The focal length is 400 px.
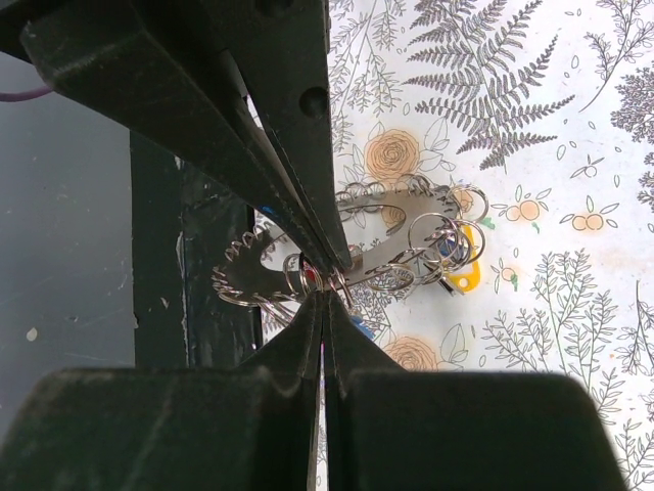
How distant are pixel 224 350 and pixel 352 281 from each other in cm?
18.8

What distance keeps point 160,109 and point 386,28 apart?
26.7 cm

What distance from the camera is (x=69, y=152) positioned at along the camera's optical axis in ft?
1.326

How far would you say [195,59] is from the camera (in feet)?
0.284

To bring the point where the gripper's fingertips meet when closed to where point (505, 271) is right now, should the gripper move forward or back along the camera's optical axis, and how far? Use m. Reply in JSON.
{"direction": "forward", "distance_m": 0.105}

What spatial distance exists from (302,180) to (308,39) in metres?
0.044

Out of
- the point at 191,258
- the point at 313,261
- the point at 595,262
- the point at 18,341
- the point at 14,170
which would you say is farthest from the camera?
the point at 14,170

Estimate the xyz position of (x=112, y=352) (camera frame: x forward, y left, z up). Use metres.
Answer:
(0.355, 0.191, -0.091)

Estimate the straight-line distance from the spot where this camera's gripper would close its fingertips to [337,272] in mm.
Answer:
16

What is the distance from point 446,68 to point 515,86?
0.049 metres

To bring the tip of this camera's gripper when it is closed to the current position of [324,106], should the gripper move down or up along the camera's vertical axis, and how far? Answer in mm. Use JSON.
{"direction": "up", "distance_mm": 57}

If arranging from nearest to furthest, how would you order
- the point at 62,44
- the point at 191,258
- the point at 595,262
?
the point at 62,44, the point at 595,262, the point at 191,258

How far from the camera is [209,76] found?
0.306 feet

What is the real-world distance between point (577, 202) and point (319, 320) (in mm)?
211

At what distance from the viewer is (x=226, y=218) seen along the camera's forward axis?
13.00 inches

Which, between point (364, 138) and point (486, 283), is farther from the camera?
point (364, 138)

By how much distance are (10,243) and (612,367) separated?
0.541m

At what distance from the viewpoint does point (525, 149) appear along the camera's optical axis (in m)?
0.258

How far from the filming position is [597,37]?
252 millimetres

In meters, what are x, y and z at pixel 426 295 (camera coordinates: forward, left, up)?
(0.269, -0.067, -0.030)

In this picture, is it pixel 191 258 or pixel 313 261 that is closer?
pixel 313 261

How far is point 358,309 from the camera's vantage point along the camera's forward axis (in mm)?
284

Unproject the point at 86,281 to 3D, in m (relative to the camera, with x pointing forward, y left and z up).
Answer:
(0.376, 0.228, -0.030)

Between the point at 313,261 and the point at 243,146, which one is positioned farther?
the point at 313,261

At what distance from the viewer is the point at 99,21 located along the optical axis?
0.220ft

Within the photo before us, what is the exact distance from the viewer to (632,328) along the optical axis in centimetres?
22.8

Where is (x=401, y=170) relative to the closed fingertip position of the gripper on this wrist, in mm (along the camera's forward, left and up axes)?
(136, -54, 76)
